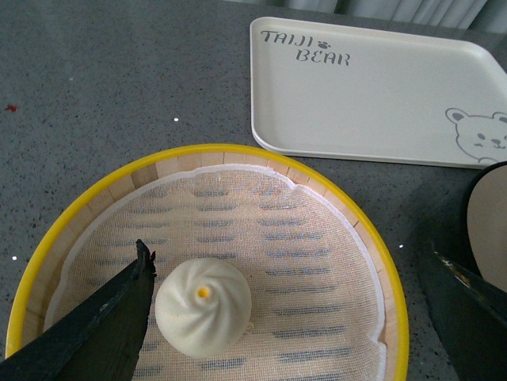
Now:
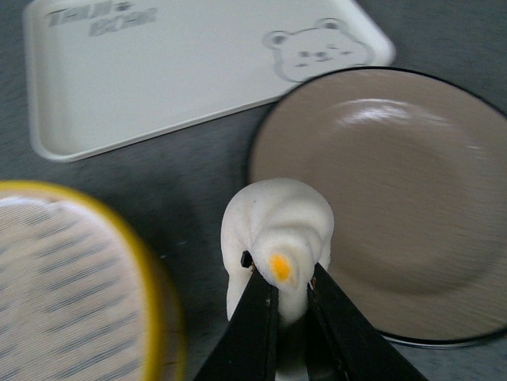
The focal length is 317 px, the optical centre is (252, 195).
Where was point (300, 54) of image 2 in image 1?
[478, 135]
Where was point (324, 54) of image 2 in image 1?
[499, 142]
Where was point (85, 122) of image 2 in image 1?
[292, 126]
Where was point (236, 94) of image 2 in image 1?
[420, 150]
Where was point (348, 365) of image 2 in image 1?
on the gripper
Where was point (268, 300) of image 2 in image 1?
on the gripper
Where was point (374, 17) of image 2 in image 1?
out of view
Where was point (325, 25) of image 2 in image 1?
[503, 119]
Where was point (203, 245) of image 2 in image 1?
hidden
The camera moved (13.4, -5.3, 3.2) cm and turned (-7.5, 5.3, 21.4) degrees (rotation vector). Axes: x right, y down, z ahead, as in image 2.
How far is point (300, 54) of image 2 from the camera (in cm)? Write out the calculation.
In image 1: (478, 135)
Lens distortion: small
With the camera's turn undone = (478, 135) rotated by (7.5, -5.3, -21.4) degrees = (403, 22)
Disparity in x = 403 − 300 = 103 px
Pixels from centre = 403 − 252 = 151 px
Depth = (focal length × move right − pixels from centre × move ahead) ÷ disparity = (317 × 13.4 − 151 × 3.2) ÷ 103 = (4247.8 − 483.2) ÷ 103 = 3764.6 ÷ 103 = 36.5 cm
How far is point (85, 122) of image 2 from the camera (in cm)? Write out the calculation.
In image 1: (292, 126)
Lens distortion: small
With the camera's turn undone = (292, 126) rotated by (7.5, -5.3, -21.4) degrees = (227, 77)
Disparity in x = 227 − 85 = 142 px
Pixels from centre = 227 − 252 = -25 px
Depth = (focal length × move right − pixels from centre × move ahead) ÷ disparity = (317 × 13.4 − (-25) × 3.2) ÷ 142 = (4247.8 − (-80)) ÷ 142 = 4327.8 ÷ 142 = 30.5 cm
